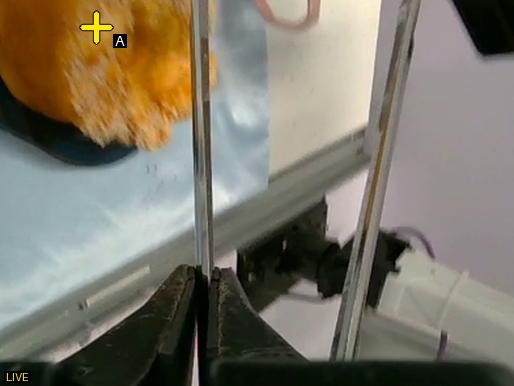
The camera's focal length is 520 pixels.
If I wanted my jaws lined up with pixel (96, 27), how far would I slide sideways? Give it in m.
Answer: 0.064 m to the left
